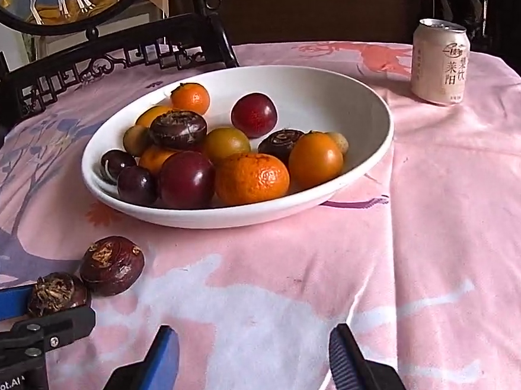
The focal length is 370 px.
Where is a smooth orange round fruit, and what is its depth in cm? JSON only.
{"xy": [249, 176], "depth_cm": 20.6}
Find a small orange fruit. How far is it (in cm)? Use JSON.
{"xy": [190, 96], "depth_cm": 32.7}
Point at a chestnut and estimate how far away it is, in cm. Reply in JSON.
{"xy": [114, 262], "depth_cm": 20.3}
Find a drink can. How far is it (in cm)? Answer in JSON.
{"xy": [440, 43], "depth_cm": 29.7}
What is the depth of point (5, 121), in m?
0.448
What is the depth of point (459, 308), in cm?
16.9
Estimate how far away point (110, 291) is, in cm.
19.9
